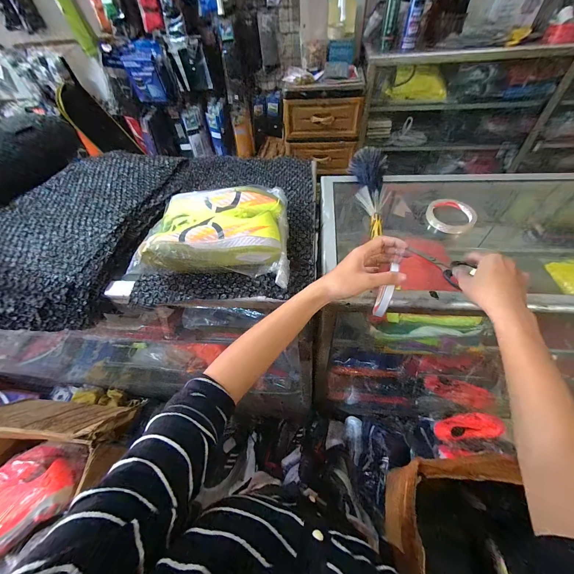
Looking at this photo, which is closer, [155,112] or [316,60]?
[316,60]

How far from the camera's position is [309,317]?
1.232 ft

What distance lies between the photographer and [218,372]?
358mm

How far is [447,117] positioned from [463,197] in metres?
0.843

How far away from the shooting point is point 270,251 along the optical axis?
1.386ft

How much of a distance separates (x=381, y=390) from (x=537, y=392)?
2.956 feet

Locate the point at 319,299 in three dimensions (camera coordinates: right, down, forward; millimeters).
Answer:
(46, 17, 365)

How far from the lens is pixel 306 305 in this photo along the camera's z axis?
36.5 centimetres

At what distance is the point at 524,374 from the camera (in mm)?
291

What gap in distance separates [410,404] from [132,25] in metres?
2.440

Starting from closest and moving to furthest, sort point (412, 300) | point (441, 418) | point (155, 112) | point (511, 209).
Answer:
point (412, 300)
point (441, 418)
point (155, 112)
point (511, 209)

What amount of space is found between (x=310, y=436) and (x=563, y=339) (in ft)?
2.871

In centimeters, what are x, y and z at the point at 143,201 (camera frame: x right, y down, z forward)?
(-31.1, -18.6, 56.5)

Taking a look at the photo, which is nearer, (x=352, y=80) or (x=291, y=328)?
(x=291, y=328)

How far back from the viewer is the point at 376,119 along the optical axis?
1584 mm

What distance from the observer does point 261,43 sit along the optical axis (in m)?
1.473

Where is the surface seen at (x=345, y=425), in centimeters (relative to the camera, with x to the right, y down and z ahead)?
(26.1, 61.9, 116.0)

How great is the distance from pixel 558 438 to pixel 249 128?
2.024 m

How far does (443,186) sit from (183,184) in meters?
2.182

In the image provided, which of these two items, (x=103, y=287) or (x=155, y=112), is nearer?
(x=103, y=287)

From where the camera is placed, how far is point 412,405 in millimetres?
1093

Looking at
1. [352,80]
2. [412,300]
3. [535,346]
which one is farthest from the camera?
[352,80]

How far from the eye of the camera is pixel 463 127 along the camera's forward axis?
60.99 inches
